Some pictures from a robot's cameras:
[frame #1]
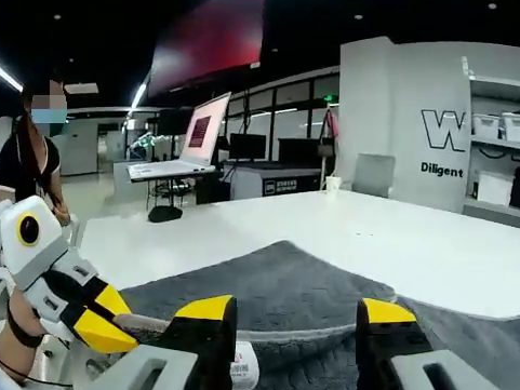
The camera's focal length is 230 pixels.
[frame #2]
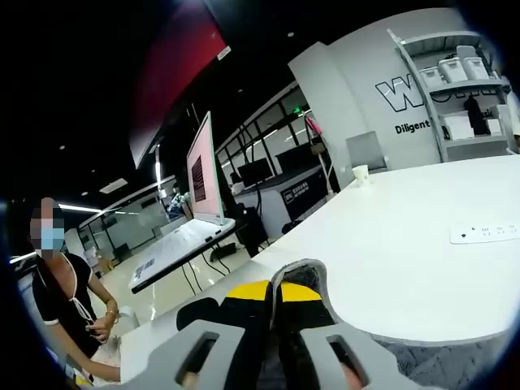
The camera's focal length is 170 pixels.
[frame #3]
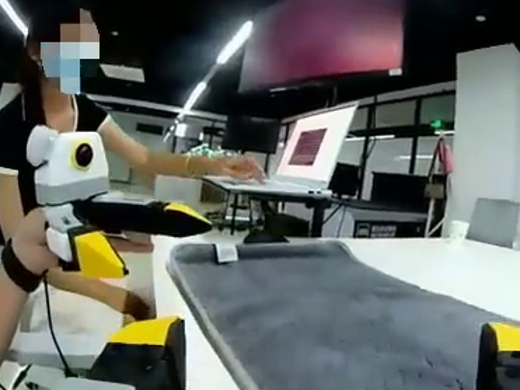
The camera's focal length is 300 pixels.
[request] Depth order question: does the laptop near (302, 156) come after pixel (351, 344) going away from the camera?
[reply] Yes
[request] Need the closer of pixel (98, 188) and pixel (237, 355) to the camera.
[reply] Pixel (237, 355)
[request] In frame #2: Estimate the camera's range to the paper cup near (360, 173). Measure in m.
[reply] About 0.65 m
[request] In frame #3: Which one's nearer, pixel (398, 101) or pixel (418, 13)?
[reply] Pixel (418, 13)
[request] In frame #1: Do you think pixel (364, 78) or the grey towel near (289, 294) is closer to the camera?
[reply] The grey towel near (289, 294)
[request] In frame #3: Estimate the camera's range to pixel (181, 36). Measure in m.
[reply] About 3.53 m
